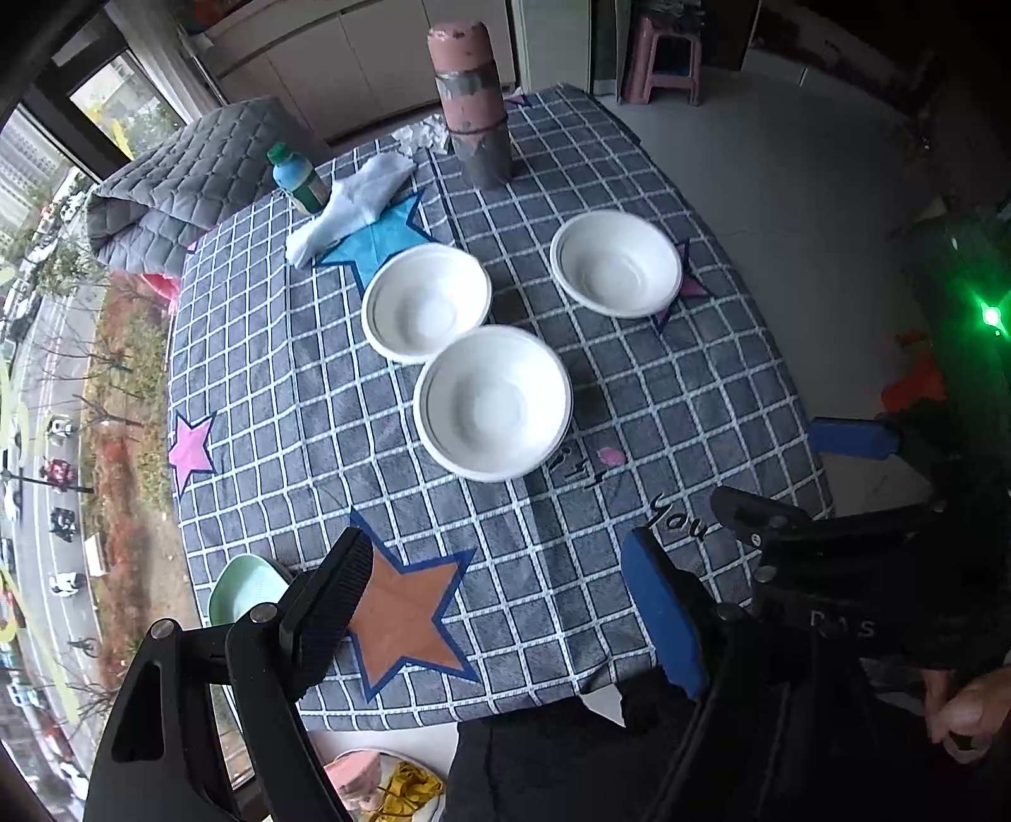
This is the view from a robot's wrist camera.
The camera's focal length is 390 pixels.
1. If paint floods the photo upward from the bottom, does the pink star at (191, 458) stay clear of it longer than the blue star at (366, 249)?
no
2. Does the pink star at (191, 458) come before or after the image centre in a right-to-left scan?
after
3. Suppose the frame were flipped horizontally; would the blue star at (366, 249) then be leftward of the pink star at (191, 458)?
yes
